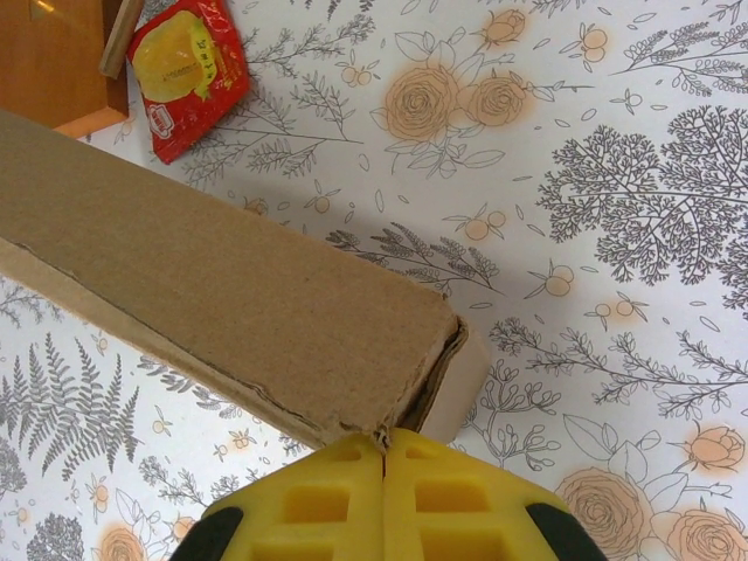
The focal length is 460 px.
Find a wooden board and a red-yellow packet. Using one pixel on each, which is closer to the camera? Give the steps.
Wooden board: at (53, 87), depth ≈ 32.5 cm
Red-yellow packet: at (185, 55), depth ≈ 28.9 cm
Comparison: 28.9 < 32.5
Answer: red-yellow packet
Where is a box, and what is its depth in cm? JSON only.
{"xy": [325, 344], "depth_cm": 9.7}
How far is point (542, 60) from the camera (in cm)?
22.7
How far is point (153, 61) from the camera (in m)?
0.29
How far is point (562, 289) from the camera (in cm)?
21.6
